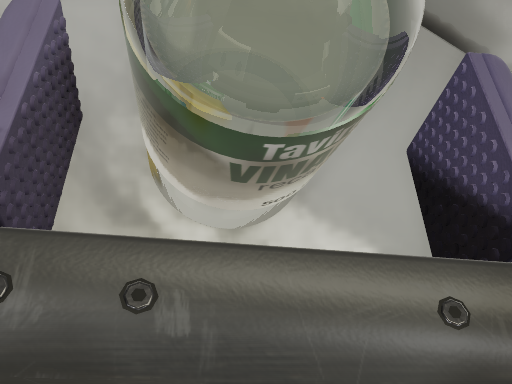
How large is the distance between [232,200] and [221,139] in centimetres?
5.2

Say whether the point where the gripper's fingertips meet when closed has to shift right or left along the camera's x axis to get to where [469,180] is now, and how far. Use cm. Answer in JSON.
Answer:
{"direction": "right", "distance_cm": 4.8}

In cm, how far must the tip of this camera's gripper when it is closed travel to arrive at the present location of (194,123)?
2.4

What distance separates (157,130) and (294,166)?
40mm

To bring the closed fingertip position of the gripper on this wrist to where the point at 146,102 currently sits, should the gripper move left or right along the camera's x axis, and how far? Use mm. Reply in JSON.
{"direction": "left", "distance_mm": 31}

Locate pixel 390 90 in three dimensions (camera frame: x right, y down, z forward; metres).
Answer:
(0.069, -0.052, 0.252)

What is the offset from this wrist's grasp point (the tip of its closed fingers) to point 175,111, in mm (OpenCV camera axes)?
(-20, 9, -13)

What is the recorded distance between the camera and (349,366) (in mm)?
62

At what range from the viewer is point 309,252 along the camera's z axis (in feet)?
0.232

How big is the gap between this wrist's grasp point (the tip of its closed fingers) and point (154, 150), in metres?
0.051

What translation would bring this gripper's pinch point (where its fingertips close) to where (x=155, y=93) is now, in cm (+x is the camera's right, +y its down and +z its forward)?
(-2.5, 0.4, -1.2)

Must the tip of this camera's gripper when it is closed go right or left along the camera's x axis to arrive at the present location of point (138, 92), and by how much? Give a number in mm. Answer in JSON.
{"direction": "left", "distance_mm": 34}

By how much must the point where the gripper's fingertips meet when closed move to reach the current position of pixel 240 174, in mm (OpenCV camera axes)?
(-6, 23, 10)

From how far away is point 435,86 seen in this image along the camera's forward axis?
25.7 cm

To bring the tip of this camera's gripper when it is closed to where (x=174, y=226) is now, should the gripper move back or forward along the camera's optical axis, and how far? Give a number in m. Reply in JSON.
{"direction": "forward", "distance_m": 0.088}

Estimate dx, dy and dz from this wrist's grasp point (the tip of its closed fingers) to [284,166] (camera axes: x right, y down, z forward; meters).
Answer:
(0.006, 0.021, 0.005)

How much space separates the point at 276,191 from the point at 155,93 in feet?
0.193

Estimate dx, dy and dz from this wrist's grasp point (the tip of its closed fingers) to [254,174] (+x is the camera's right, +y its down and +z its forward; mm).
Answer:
(-2, 23, 10)

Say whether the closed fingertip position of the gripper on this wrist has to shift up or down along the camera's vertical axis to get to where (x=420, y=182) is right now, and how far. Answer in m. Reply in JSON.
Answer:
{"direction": "down", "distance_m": 0.025}

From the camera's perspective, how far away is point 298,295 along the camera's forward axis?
66 mm
